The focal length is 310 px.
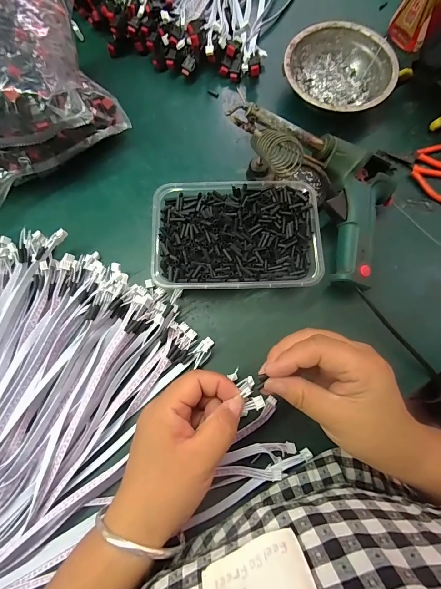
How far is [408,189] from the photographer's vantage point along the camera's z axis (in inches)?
14.19

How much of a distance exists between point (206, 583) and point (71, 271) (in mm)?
272

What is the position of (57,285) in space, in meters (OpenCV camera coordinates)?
(-0.162, -0.009, 0.311)

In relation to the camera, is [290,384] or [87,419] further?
[87,419]

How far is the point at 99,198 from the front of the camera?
0.357 metres

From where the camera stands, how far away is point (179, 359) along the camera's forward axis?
0.303 m

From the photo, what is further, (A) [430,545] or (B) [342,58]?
(B) [342,58]

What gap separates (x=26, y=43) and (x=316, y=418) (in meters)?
0.388

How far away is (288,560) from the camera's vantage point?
0.555 ft

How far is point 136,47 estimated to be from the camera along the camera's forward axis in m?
0.400

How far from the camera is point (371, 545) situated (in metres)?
0.165

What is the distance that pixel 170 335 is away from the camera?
30.9 centimetres

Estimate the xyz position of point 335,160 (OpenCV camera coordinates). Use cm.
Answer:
(11.3, -13.2, 30.8)

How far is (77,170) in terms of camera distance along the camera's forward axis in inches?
14.36

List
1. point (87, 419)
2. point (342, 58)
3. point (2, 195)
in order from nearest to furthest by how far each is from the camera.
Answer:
point (87, 419)
point (2, 195)
point (342, 58)

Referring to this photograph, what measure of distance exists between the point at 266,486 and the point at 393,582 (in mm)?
131

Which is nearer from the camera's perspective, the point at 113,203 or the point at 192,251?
the point at 192,251

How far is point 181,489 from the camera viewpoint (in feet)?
0.621

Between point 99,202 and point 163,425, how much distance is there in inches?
10.37

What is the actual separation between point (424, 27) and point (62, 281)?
512mm

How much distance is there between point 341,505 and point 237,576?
0.241 feet

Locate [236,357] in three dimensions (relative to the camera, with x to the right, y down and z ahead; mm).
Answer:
(16, 64, 316)

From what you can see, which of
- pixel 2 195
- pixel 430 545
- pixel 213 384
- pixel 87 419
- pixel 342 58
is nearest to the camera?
pixel 430 545
